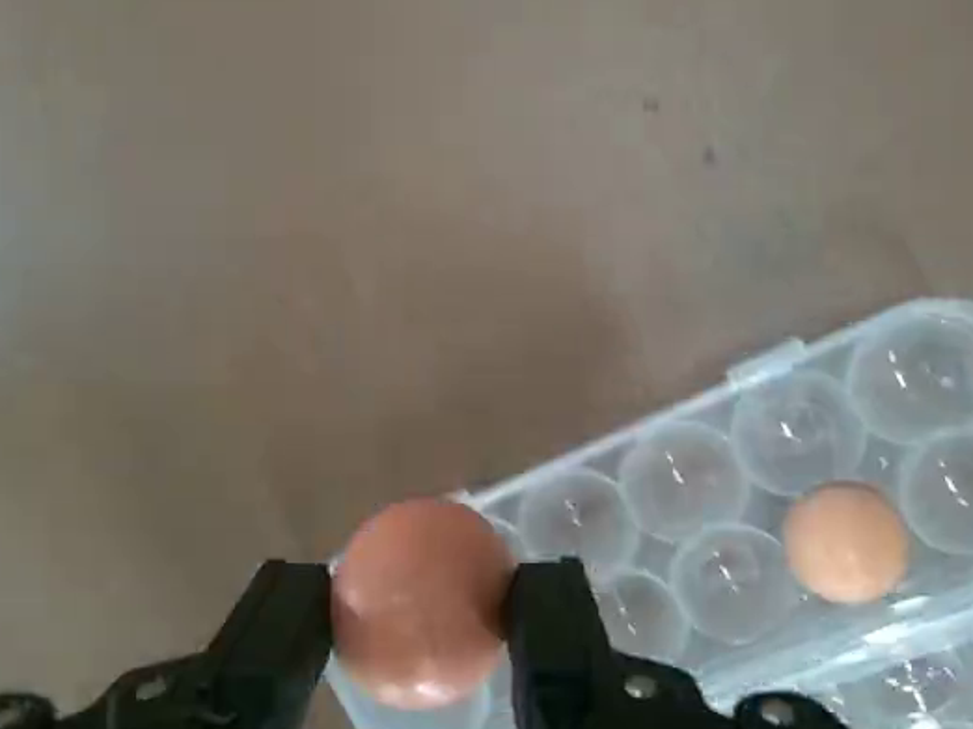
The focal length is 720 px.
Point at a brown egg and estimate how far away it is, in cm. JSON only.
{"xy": [420, 578], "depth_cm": 12.5}
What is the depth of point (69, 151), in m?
0.355
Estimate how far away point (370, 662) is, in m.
0.125
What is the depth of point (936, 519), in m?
0.282
